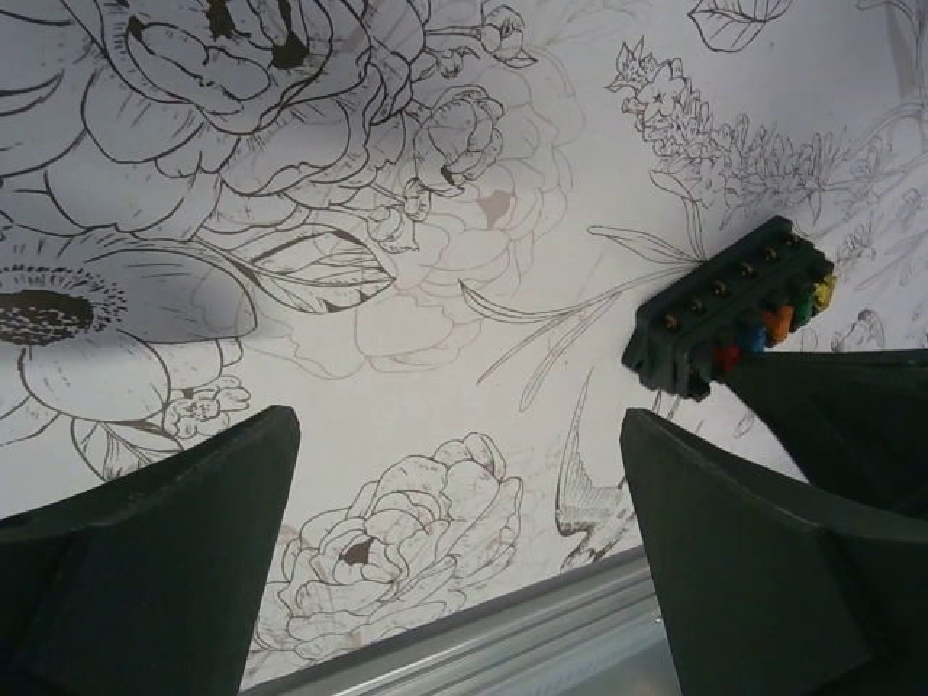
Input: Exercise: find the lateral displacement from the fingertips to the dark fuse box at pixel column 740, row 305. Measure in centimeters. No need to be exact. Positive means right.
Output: 13
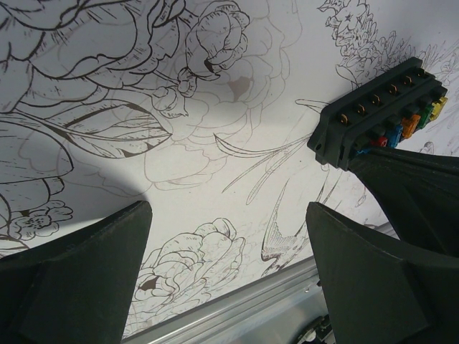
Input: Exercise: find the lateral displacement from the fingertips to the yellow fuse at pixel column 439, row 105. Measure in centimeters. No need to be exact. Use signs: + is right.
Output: 16
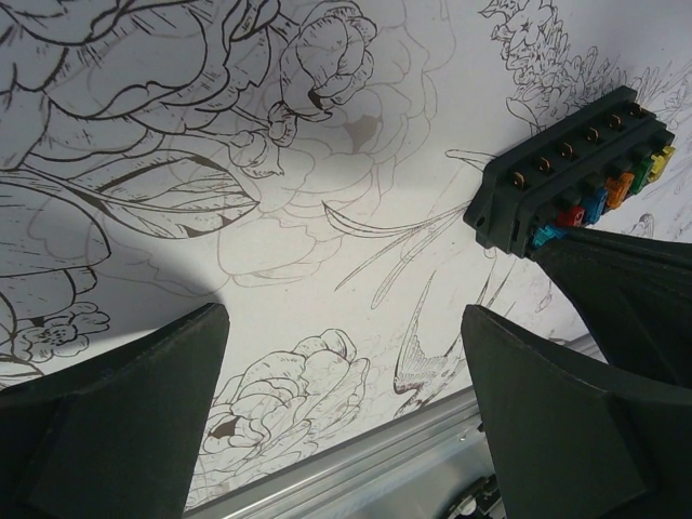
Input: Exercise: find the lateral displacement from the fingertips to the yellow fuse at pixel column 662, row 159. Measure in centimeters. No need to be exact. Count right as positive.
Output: 16
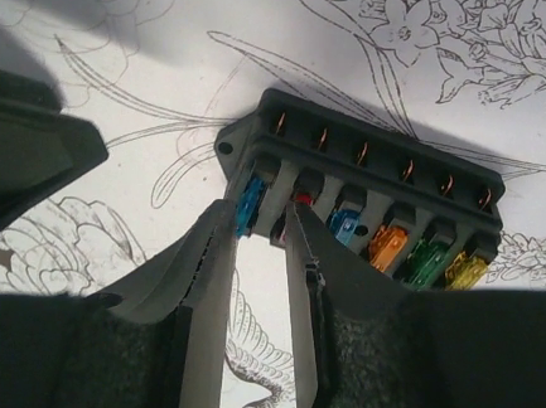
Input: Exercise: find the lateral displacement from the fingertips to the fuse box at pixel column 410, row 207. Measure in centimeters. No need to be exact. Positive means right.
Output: 5
